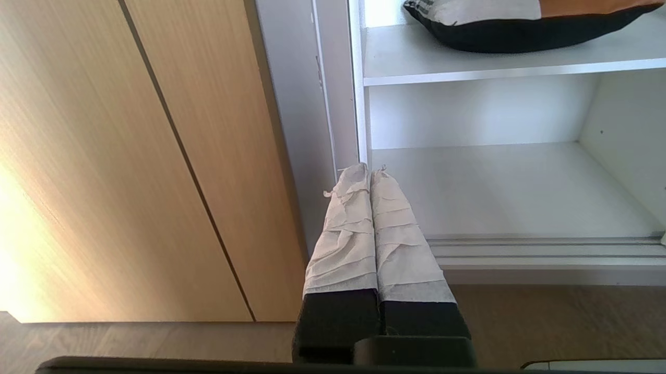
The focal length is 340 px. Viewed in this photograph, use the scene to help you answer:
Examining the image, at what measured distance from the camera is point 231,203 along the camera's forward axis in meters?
0.558

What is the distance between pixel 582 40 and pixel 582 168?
0.487 meters

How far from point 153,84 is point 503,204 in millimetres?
900

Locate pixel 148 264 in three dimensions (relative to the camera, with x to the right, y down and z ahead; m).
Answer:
(-0.351, 0.149, 0.642)

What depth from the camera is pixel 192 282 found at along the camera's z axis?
0.669 meters

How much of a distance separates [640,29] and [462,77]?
0.459 metres

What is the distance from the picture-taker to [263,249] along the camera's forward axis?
610mm

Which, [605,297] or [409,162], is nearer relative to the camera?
[605,297]

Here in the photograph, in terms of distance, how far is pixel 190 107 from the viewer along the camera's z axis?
0.474m

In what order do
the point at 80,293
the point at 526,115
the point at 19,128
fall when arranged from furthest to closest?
1. the point at 526,115
2. the point at 80,293
3. the point at 19,128

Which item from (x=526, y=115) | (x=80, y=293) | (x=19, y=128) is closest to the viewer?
(x=19, y=128)

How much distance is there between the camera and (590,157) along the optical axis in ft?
3.375

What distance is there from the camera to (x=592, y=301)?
0.770 m

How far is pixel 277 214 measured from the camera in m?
0.567

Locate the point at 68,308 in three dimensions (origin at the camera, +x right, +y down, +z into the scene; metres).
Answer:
(-0.591, 0.273, 0.749)

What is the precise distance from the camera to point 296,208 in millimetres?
589

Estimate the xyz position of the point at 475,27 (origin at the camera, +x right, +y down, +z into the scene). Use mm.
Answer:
(278, -312, 660)

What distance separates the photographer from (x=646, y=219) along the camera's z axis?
0.810 m

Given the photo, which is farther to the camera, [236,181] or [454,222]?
[454,222]

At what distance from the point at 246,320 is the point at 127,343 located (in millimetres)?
303

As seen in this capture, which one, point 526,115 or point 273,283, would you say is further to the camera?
point 526,115

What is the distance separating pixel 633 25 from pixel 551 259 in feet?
1.887

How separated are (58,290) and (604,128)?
1.433 m
